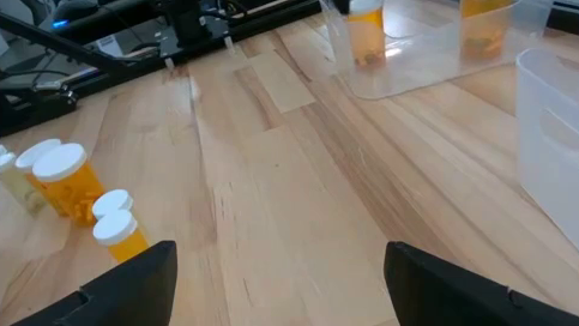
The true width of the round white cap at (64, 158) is 4.4 cm.
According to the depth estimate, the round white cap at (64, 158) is 33.0 cm from the camera.
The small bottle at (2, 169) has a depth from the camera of 38.9 cm.
